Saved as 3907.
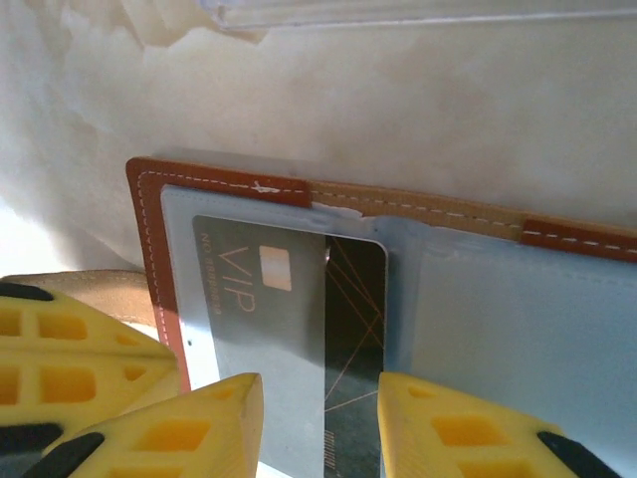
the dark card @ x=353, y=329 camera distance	93 mm
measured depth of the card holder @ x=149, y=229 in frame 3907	115 mm
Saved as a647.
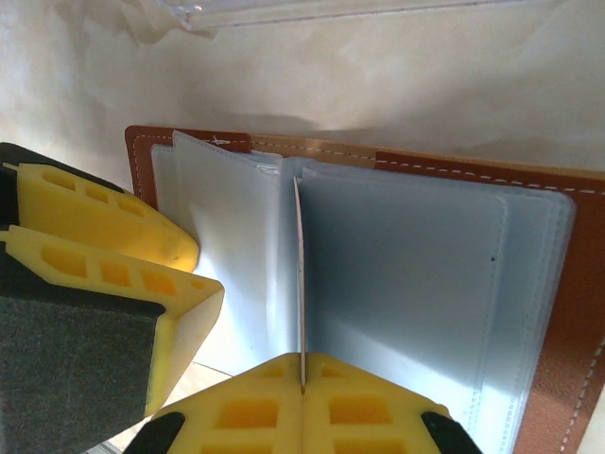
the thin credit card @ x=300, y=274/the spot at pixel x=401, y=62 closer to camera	the spot at pixel x=401, y=62
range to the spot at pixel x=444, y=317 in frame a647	102 mm
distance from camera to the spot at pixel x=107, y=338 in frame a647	79 mm
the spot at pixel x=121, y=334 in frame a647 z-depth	81 mm
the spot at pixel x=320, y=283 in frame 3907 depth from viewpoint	92 mm
